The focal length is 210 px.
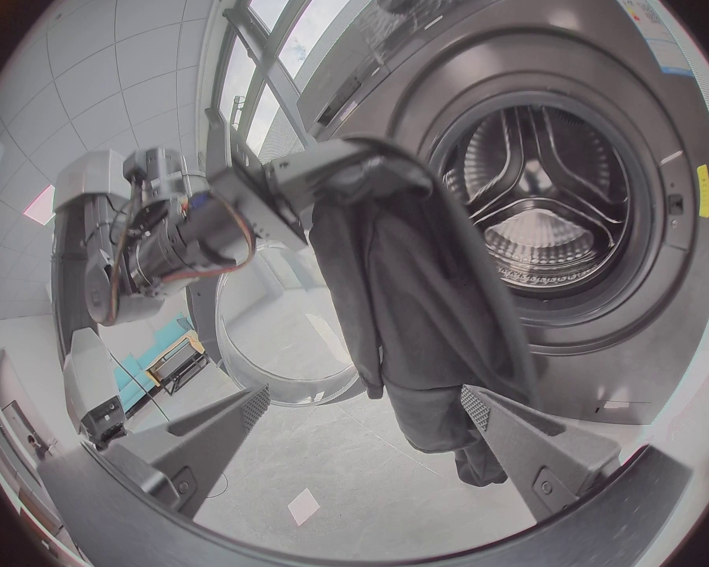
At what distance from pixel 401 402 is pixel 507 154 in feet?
1.785

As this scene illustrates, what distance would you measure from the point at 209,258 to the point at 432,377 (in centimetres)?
19.3

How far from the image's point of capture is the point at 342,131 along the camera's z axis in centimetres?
30.9

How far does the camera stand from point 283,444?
0.646 meters

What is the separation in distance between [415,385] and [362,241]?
12.6 centimetres

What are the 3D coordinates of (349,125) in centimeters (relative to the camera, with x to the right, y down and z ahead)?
(-0.9, -26.3, 29.2)

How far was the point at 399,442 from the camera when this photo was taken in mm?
482

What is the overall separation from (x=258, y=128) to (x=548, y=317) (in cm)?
250.6

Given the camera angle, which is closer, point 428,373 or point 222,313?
point 428,373

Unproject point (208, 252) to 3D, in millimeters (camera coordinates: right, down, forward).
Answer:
(-101, -21, 125)

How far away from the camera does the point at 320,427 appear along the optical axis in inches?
25.97

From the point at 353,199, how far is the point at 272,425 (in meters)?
1.004

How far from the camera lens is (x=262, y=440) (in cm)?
70.1

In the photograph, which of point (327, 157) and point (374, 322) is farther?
point (374, 322)

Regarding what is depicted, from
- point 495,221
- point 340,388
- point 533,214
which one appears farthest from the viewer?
point 495,221

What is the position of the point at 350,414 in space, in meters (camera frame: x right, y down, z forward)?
(-0.016, 0.466, 0.654)

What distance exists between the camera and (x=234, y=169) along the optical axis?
85 millimetres

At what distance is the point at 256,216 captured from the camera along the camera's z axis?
114 mm

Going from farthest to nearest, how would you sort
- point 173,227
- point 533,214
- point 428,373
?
point 533,214
point 428,373
point 173,227

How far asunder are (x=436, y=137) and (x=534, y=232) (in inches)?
15.90

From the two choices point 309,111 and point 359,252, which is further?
point 309,111

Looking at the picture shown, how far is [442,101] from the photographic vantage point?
190 millimetres

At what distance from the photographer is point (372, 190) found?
0.433 feet
